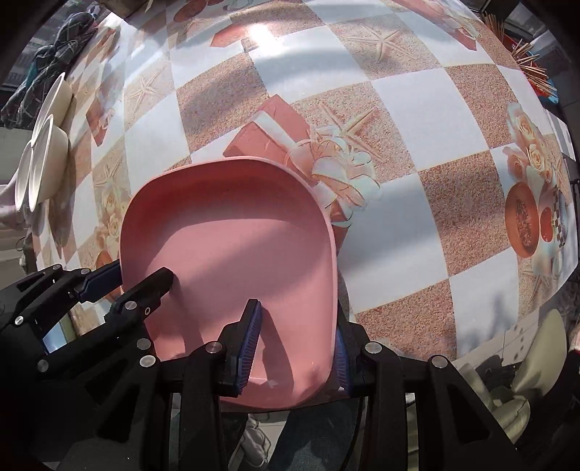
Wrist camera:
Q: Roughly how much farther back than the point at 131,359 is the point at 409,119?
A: 0.038 metres.
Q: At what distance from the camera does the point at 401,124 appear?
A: About 0.106 metres.
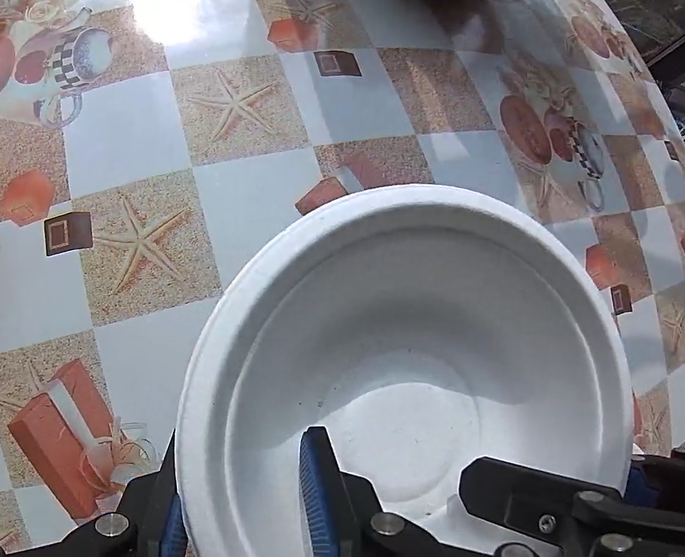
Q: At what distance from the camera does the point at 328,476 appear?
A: About 0.090 metres.
